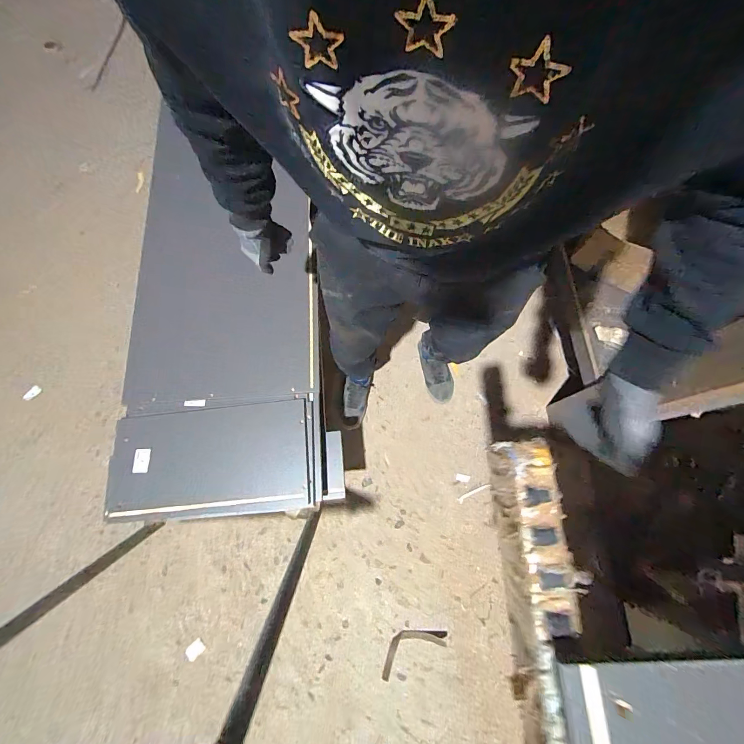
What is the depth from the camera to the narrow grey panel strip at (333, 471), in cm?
103.8
